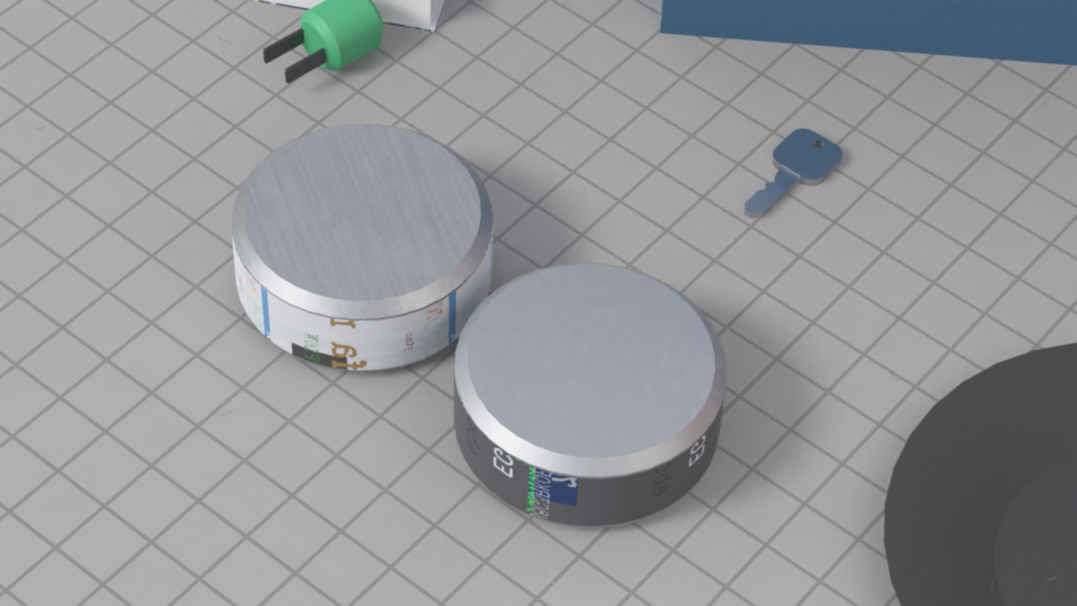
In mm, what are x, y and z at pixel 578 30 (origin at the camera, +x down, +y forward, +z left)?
(-100, 944, -15)

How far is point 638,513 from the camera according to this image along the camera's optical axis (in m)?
0.797

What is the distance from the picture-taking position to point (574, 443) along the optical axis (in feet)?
2.561

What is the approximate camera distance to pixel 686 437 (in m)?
0.786

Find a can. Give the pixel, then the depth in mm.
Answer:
(362, 247), 828 mm

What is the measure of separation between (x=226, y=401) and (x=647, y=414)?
14.0 centimetres

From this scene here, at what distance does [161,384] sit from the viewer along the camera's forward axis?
834mm

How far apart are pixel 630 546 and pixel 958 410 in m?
0.114

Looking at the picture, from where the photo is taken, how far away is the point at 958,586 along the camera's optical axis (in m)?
0.781

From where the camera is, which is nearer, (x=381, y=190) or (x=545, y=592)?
(x=545, y=592)

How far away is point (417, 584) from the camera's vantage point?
2.585ft

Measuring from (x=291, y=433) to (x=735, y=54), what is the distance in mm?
231

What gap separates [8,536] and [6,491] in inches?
0.67

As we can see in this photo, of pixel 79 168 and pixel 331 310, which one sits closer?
pixel 331 310

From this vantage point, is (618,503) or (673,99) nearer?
(618,503)

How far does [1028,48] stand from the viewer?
936mm

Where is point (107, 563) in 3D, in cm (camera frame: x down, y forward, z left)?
(8.0, 78.9, 13.2)

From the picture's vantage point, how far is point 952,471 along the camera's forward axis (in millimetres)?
807
